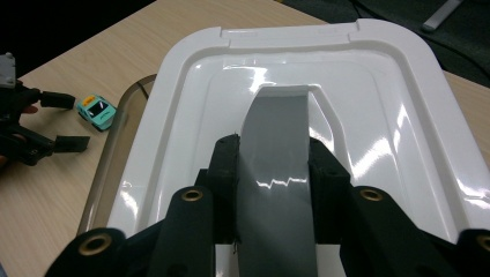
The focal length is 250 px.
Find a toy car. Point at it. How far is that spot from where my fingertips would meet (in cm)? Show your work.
Where the fingertips would meet: at (264, 153), depth ≈ 11.2 cm
Toy car: at (96, 109), depth ≈ 36.2 cm
Ahead = object depth − fingertip depth = 36.2 − 11.2 = 25.0 cm
Right of the fingertips ≈ -22.3 cm
Down from the fingertips ≈ -4.9 cm
Straight-line distance = √(ahead² + right² + down²) = √(25.0² + (-22.3)² + (-4.9)²) = 33.9 cm
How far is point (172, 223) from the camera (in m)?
0.062
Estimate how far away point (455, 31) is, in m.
1.437
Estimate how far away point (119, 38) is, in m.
0.491
